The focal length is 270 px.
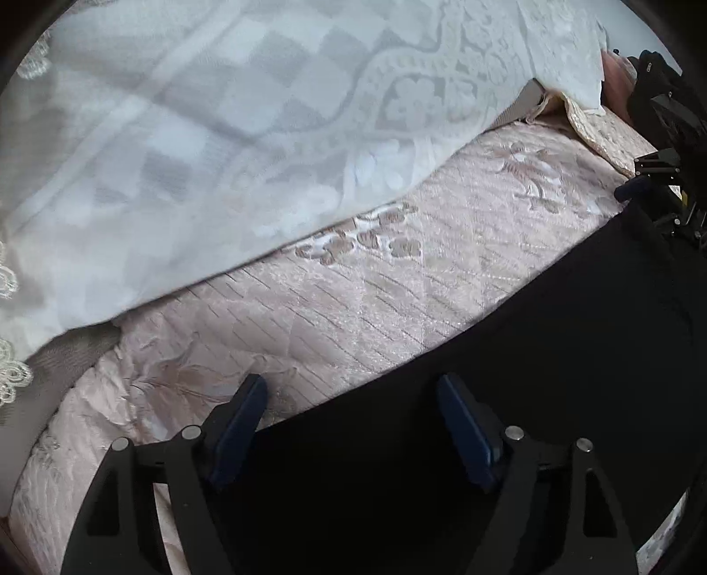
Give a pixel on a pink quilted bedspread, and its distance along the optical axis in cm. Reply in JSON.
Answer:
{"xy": [353, 300], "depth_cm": 13.3}

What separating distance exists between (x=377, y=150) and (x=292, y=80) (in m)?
0.067

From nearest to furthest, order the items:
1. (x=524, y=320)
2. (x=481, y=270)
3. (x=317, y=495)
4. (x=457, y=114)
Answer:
(x=317, y=495) < (x=524, y=320) < (x=481, y=270) < (x=457, y=114)

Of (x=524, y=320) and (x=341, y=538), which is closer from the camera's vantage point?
(x=341, y=538)

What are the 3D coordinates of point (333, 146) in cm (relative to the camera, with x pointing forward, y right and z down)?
(13.0, -0.8, -8.6)

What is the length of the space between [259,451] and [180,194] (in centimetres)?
12.3

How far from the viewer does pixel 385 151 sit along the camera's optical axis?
0.482 ft

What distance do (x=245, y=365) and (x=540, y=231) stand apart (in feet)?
0.633

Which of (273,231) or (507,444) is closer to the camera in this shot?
(507,444)

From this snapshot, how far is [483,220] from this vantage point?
15.1 centimetres

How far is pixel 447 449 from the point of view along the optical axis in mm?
89

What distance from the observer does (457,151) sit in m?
0.196

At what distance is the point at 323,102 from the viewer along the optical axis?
0.365 feet

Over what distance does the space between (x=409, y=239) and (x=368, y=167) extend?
5.1 cm

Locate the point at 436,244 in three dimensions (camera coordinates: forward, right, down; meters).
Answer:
(0.144, 0.049, -0.033)

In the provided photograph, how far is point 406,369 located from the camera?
0.112 m

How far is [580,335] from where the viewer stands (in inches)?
3.90

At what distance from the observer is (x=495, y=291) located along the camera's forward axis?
12.5 centimetres
